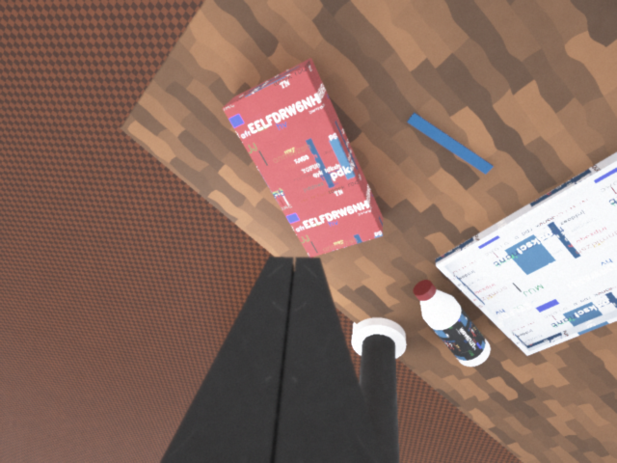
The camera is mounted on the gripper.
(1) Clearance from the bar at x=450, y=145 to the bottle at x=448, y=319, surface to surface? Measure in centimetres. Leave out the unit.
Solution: 16.9
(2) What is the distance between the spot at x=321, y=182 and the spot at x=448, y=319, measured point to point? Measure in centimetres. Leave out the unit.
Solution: 27.5
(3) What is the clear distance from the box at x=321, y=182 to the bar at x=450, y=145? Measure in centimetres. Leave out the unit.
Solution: 7.3
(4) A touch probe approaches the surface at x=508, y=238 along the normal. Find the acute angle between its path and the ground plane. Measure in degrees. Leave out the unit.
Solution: 90
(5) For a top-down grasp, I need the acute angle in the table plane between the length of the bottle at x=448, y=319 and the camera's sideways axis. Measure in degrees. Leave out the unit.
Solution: 51
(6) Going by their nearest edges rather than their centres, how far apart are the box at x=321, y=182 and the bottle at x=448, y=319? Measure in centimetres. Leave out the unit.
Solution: 11.7
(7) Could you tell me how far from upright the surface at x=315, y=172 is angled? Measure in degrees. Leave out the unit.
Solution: 90
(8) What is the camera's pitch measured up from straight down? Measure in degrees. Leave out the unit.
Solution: 36
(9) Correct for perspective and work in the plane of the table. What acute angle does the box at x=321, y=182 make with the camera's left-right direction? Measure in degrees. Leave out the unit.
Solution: 63
